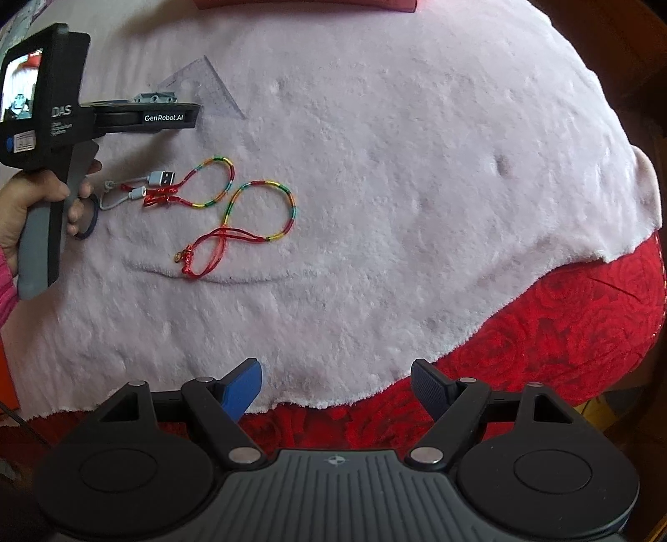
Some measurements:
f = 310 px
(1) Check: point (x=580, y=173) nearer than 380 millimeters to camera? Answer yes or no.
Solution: yes
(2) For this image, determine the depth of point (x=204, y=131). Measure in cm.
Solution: Maybe 24.0 centimeters.
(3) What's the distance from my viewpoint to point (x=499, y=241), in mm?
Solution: It's about 218 millimeters away.
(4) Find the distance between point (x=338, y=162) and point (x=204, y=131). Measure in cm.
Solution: The distance is about 13.1 centimeters.
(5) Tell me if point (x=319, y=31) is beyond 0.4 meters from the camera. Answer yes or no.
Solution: no
